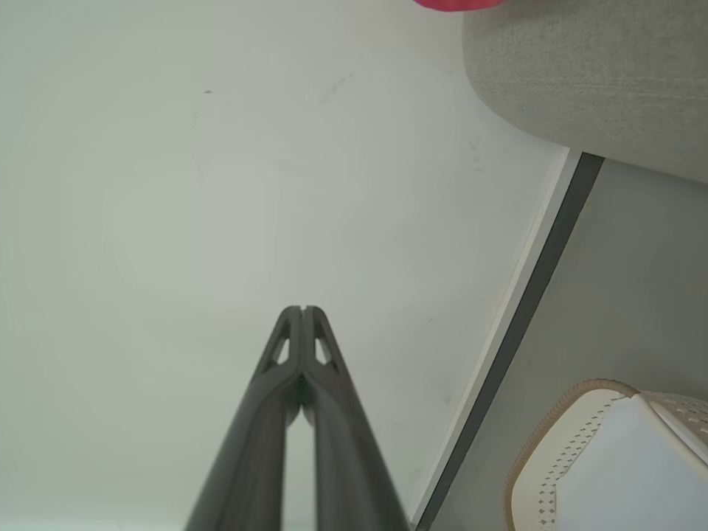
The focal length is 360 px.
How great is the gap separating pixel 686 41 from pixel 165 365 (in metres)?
0.737

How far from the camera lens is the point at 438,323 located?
2.297 ft

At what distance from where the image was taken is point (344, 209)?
570 mm

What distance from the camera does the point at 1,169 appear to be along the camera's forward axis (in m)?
0.445

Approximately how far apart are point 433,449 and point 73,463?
841mm

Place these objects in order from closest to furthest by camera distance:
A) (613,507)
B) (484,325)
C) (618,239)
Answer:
(613,507) → (618,239) → (484,325)

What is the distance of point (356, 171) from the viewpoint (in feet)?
1.802

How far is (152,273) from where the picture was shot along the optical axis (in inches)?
21.77

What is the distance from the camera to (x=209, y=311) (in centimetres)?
60.1

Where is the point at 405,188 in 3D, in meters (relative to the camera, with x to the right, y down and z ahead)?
(0.076, -0.117, 0.575)

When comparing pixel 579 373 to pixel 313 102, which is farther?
pixel 579 373

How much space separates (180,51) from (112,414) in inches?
26.42

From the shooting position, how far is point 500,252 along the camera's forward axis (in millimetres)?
656

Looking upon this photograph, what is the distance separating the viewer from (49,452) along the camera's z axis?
0.672m

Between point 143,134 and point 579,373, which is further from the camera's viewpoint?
point 579,373

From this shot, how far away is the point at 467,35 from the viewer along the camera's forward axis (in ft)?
1.202

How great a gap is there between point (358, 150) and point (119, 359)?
1.831ft

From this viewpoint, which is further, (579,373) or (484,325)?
(484,325)

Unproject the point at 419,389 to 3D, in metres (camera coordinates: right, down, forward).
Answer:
(0.137, 0.263, 0.768)

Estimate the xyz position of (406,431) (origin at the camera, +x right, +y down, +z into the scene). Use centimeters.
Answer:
(12.1, 38.2, 82.1)

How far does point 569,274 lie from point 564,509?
1.195 feet

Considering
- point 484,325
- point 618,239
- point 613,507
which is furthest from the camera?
point 484,325

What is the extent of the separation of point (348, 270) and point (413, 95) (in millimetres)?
272
